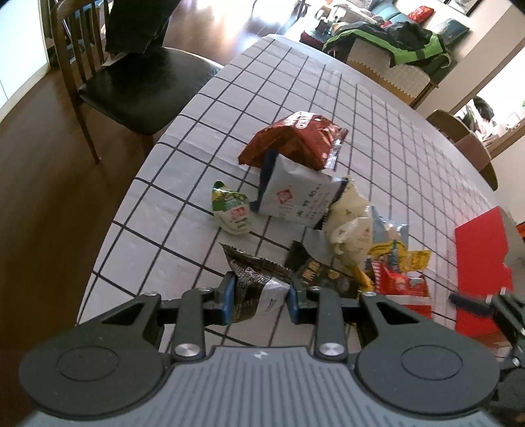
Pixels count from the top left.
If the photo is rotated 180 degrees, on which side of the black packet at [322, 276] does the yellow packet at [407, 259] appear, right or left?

left

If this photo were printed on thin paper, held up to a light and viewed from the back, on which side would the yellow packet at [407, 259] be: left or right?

left

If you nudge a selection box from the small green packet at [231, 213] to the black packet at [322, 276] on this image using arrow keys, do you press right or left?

right

